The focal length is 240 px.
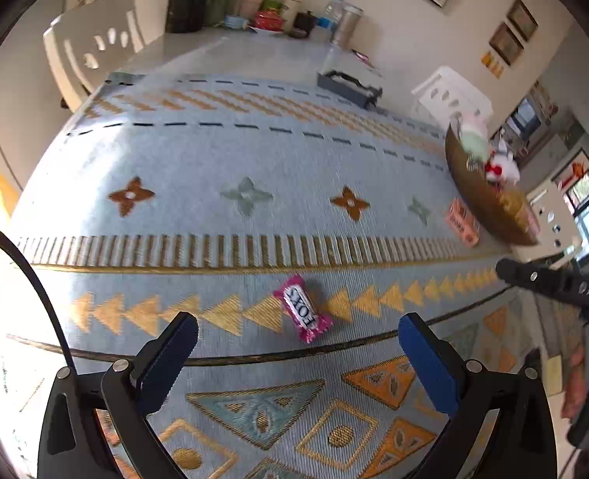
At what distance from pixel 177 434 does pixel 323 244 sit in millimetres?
174

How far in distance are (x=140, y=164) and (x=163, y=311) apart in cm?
13.7

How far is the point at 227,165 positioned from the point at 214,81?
0.20 m

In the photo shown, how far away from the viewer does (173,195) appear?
0.569 feet

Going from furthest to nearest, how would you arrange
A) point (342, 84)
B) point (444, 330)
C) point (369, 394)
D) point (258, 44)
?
point (258, 44) → point (342, 84) → point (444, 330) → point (369, 394)

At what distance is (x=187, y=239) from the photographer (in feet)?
0.52

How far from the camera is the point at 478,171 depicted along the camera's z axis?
0.23 m

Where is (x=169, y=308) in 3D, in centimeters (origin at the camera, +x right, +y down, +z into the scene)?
(-7.9, 4.3, 13.2)

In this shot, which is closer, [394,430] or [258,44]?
[394,430]

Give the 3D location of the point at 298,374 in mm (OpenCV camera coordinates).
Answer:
(2, 85, 135)

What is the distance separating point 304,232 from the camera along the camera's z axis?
0.19m

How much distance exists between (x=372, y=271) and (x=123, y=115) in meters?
0.32

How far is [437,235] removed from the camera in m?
0.25

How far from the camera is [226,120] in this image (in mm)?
239

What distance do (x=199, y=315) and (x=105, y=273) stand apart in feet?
0.25

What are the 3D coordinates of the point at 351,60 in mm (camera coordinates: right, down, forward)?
(180, -573, 595)

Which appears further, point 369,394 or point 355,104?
point 355,104

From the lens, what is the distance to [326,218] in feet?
0.68

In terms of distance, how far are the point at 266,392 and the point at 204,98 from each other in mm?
320

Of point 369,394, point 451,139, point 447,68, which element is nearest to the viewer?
point 369,394

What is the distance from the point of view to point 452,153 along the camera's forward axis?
288 mm

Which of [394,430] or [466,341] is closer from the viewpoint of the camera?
[394,430]

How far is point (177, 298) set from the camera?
137 mm
